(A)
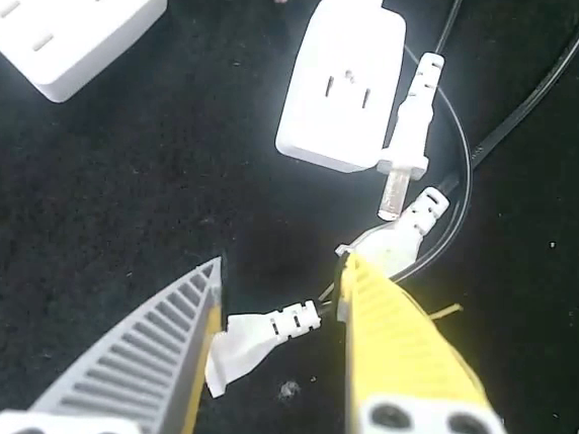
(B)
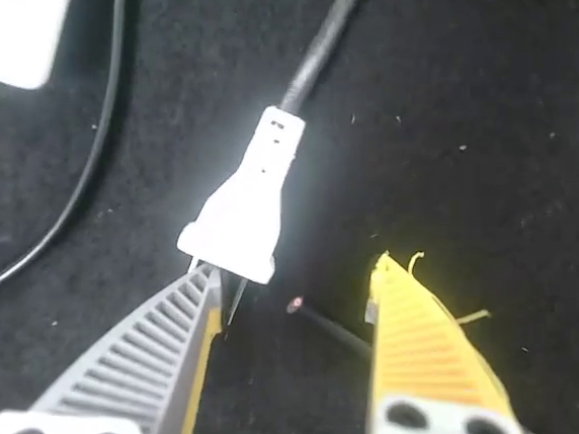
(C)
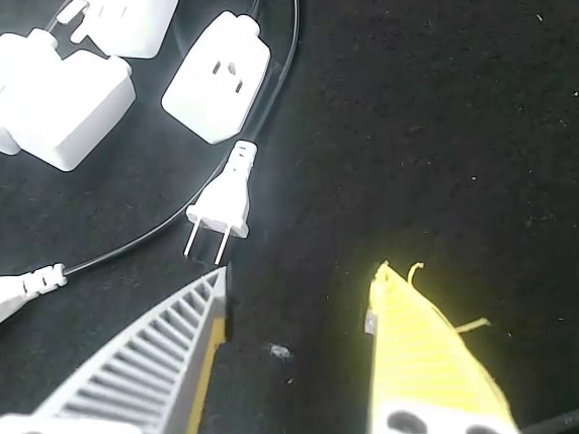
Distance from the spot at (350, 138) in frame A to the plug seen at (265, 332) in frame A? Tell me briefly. I'd say 6.5 cm.
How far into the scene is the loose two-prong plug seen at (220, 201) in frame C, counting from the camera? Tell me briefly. 17.6 cm from the camera.
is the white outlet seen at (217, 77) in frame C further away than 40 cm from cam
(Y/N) N
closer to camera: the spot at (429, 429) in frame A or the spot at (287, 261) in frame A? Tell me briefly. The spot at (429, 429) in frame A, by the look of it.
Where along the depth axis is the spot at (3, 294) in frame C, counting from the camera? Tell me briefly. Close to 16.6 cm.
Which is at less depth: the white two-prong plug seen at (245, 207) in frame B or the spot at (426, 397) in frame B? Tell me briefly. Pretty sure it's the spot at (426, 397) in frame B.
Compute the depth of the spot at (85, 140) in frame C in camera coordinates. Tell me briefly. It's 18.7 cm away.
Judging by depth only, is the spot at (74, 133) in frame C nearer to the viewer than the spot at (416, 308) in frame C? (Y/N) N
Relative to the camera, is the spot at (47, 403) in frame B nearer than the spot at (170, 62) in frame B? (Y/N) Y
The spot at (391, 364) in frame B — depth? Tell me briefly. It's roughly 8.9 cm from the lens.
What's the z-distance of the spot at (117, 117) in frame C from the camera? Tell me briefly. It's about 19.9 cm away.
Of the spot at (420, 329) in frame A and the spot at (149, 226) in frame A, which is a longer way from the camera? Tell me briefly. the spot at (149, 226) in frame A
